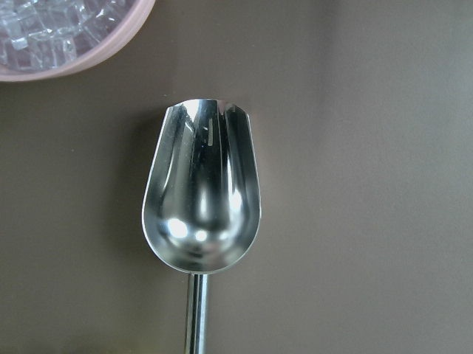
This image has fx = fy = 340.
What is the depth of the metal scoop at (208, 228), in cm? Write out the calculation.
True span ≈ 9.4 cm
Edges: (142, 212), (253, 239)
Span in the image = sqrt((253 - 142)^2 + (239 - 212)^2) = 114 px
Distance = focal length * true span / span in the image = 340 * 9.4 / 114 = 28.0 cm
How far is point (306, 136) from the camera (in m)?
0.311
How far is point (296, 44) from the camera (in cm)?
30.1
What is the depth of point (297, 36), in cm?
30.1
